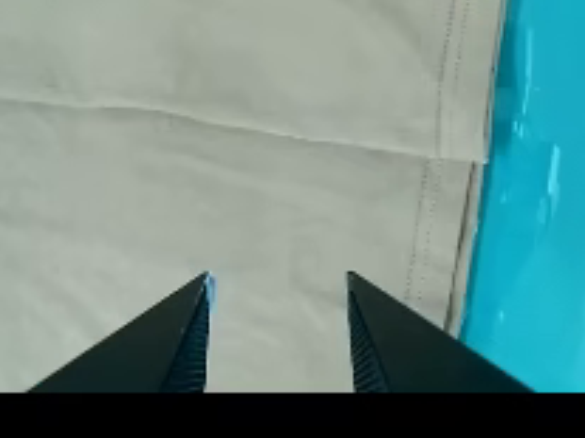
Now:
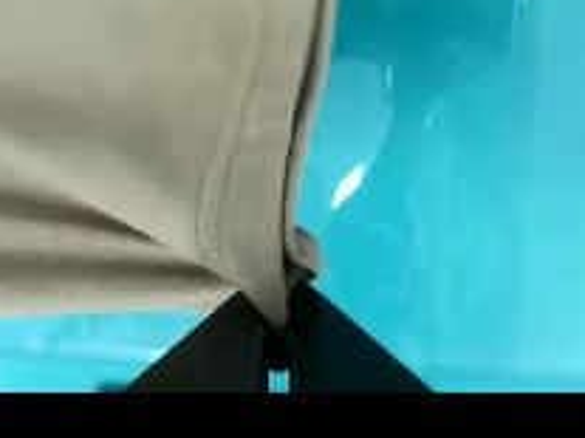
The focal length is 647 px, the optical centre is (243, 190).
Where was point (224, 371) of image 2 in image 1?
on the gripper
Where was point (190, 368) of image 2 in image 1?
on the gripper
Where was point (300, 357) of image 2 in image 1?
on the gripper
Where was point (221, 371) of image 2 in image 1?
on the gripper
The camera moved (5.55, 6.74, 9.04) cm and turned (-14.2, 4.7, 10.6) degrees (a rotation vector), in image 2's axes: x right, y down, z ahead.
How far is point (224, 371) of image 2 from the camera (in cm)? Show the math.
Same point in image 1: it moves with the camera, so can't triangulate
Estimated depth ≈ 11.2 cm
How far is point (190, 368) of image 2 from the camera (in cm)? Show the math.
Same point in image 1: it moves with the camera, so can't triangulate
Estimated depth ≈ 11.3 cm
